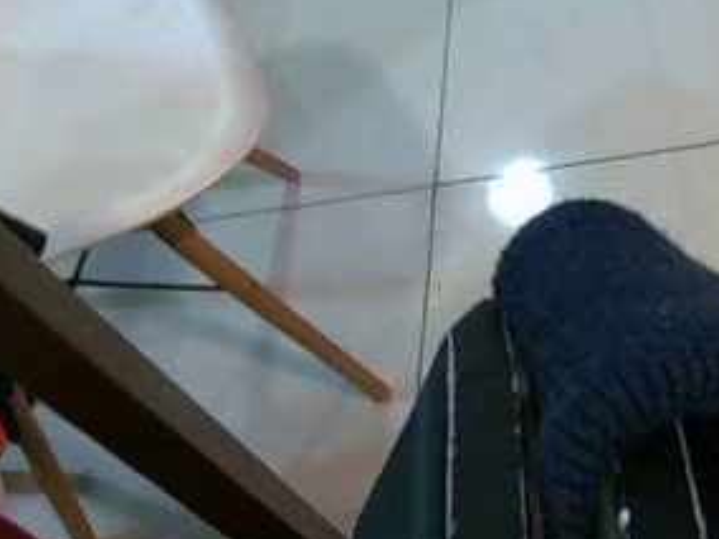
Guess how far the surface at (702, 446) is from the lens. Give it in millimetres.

Roughly 77 millimetres

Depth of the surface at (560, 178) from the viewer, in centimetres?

Roughly 118.2 centimetres

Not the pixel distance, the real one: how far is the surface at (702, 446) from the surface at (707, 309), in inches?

Roughly 0.4 inches

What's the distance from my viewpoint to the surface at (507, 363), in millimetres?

Roughly 86 millimetres

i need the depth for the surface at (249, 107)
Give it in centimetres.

Roughly 86.3 centimetres

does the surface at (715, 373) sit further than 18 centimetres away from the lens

Nope

